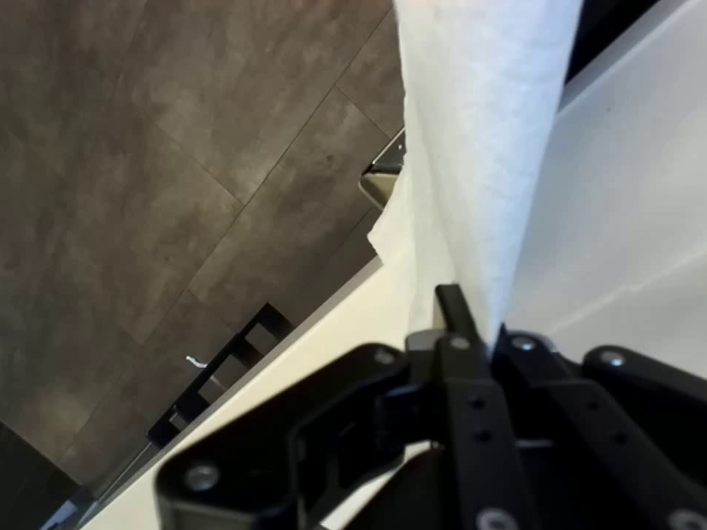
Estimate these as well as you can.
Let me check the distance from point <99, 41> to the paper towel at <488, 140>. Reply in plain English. Roughly 1.44 m in a straight line.
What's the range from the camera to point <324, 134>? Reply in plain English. 1.21 m from the camera.
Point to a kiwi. I can't find the kiwi in this picture.
